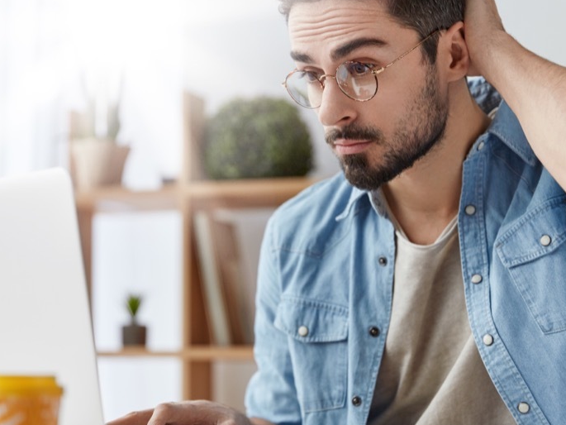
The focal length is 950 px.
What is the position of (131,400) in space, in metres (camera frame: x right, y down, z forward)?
(-0.48, 0.60, 3.03)

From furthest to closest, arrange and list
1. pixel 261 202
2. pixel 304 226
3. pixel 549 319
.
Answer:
pixel 261 202, pixel 304 226, pixel 549 319

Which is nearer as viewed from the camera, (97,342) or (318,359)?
(318,359)

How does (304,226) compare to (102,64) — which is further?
(102,64)

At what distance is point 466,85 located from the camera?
1678 millimetres

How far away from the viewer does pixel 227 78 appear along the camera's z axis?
294 cm

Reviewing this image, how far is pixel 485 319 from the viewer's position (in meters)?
1.47

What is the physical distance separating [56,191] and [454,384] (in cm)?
85

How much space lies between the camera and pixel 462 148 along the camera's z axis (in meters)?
1.64

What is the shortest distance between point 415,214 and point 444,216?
6 cm

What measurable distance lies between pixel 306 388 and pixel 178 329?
142 cm

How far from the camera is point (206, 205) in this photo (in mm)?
2646

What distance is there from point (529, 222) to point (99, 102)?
5.15 feet

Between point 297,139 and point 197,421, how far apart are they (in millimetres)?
1403

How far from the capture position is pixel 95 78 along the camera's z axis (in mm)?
2915

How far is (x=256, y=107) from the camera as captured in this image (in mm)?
2598

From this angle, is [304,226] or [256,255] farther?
[256,255]

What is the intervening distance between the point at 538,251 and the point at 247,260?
55.8 inches

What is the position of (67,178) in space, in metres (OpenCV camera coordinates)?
(-0.19, -0.03, 0.82)

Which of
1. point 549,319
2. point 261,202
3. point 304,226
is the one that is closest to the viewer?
point 549,319

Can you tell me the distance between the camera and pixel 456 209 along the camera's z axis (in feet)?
5.34

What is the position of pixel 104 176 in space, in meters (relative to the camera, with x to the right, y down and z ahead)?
(-0.51, -0.10, 2.70)

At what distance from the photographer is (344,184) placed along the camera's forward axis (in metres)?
1.76
